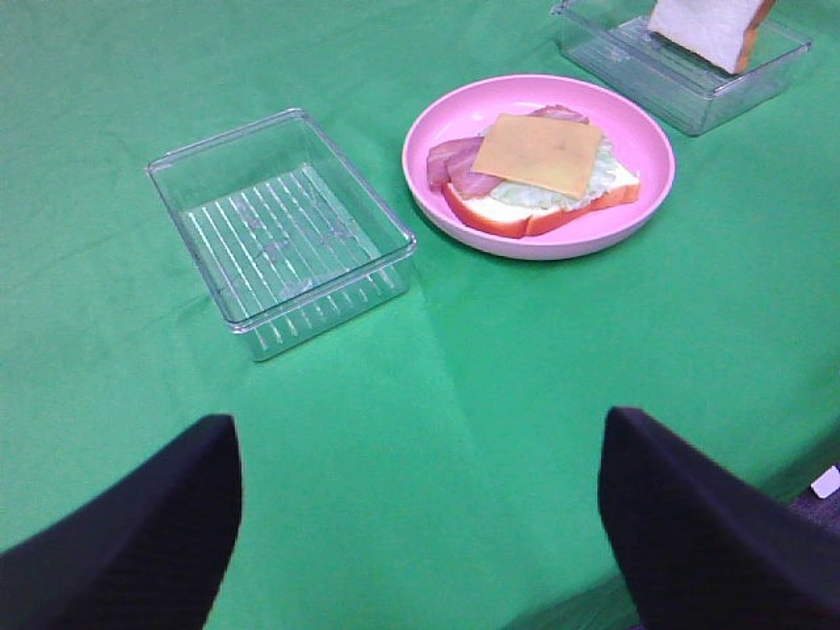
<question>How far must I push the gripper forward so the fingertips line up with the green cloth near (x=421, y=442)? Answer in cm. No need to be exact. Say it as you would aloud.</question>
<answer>Twenty-three centimetres</answer>
